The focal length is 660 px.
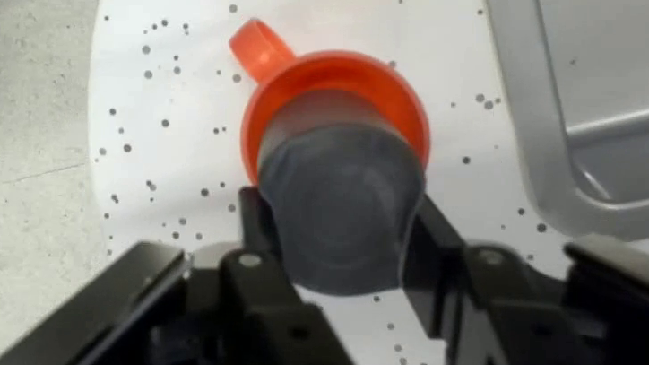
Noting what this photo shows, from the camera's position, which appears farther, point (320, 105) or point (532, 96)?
point (532, 96)

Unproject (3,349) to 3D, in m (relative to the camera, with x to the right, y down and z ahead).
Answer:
(-0.473, 0.248, 0.924)

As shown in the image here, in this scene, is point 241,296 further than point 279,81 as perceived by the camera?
No

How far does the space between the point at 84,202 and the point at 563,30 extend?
0.702m

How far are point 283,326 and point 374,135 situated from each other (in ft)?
0.220

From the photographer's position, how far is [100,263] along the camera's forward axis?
0.869 metres

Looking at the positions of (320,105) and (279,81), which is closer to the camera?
(320,105)

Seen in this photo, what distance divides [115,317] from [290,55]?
0.144m

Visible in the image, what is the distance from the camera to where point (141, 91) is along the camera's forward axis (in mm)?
244

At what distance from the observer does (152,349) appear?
0.114m

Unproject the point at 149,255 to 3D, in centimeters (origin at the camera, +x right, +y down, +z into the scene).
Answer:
(-3.3, 1.4, 12.0)

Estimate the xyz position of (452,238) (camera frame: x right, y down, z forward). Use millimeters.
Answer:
(27, 12, 148)

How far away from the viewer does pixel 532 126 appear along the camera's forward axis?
0.761 feet

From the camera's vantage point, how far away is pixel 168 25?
0.237m

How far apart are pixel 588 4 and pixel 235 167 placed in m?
0.161

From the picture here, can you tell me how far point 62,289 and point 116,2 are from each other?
744 mm

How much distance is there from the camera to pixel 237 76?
0.241 meters

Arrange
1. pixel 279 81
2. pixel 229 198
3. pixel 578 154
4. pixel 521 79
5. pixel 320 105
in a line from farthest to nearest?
pixel 578 154 → pixel 229 198 → pixel 521 79 → pixel 279 81 → pixel 320 105

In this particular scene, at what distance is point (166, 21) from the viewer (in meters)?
0.236

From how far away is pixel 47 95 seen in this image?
0.810m

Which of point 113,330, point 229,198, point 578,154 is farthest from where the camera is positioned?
point 578,154

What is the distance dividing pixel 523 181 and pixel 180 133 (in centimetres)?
12.5

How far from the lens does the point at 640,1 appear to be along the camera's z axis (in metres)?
0.287
